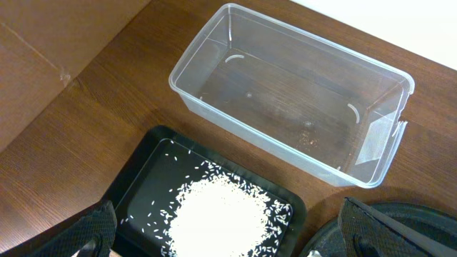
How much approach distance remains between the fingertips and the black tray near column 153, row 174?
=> 10 in
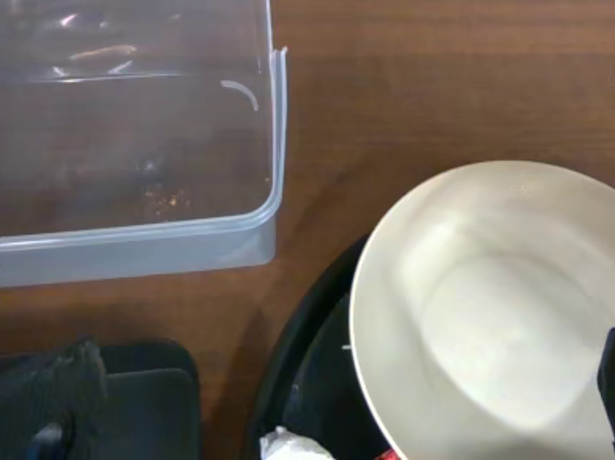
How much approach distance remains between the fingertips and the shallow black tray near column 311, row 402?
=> 5 in
